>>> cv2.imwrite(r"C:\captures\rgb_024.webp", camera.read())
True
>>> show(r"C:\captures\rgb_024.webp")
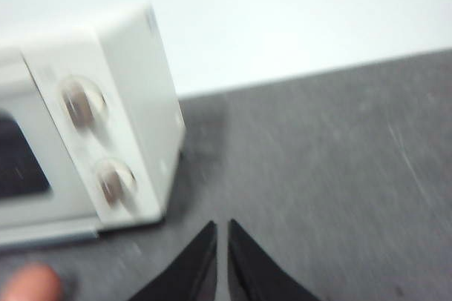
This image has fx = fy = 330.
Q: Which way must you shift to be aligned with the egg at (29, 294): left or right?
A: It's left for the egg at (29, 294).
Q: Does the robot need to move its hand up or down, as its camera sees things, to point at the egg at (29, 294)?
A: That's a move down.
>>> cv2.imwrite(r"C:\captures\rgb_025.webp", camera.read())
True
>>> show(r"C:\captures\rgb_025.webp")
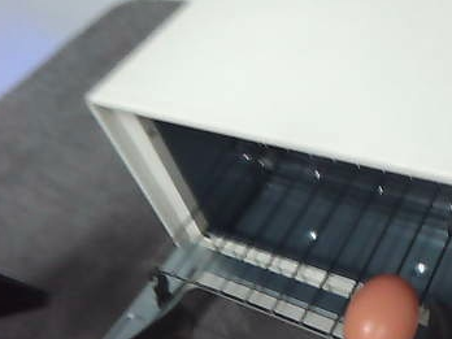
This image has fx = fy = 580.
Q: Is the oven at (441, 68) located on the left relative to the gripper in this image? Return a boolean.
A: false
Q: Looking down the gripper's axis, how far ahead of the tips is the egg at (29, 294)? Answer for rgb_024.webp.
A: Around 11.2 cm to go.
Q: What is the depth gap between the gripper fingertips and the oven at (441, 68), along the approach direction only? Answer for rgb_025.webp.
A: Roughly 24.2 cm.
